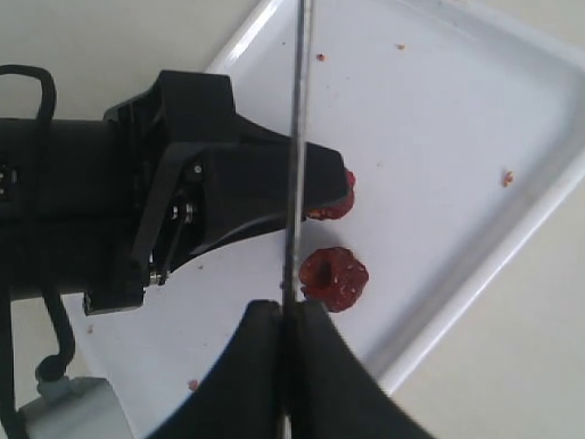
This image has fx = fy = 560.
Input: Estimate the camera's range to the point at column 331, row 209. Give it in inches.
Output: about 9.6 inches
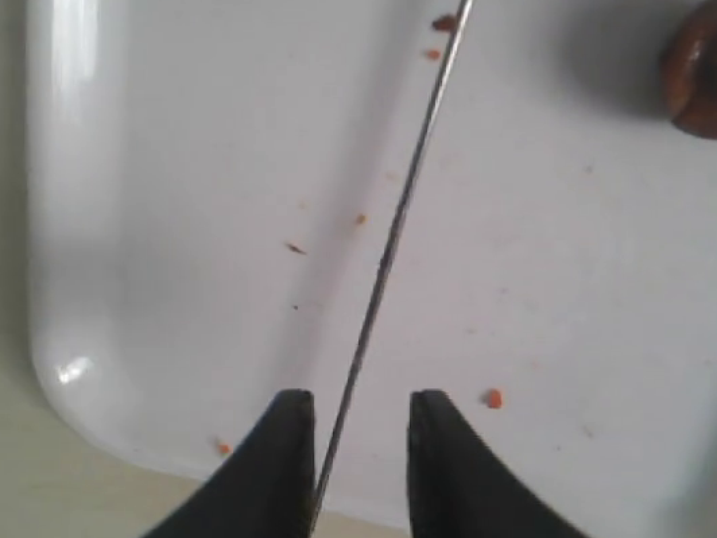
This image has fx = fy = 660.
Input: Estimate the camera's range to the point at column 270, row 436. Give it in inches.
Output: about 3.8 inches
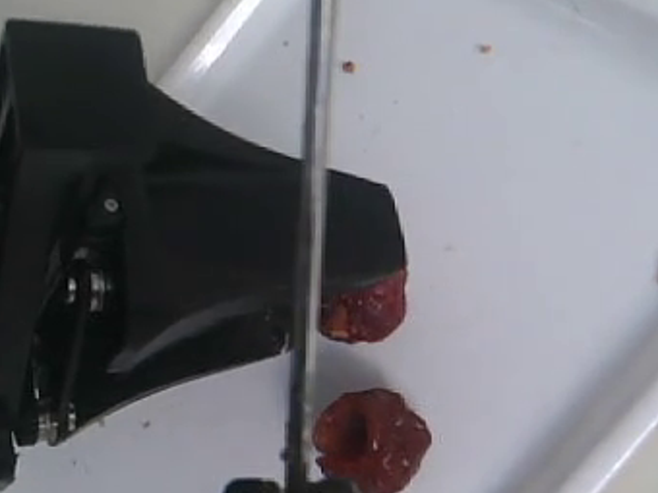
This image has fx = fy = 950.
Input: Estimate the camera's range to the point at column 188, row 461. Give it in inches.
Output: about 10.8 inches
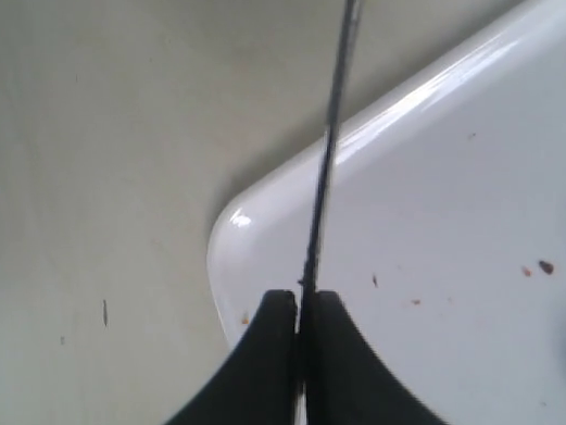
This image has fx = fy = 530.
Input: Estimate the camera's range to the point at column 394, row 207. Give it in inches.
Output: about 8.7 inches
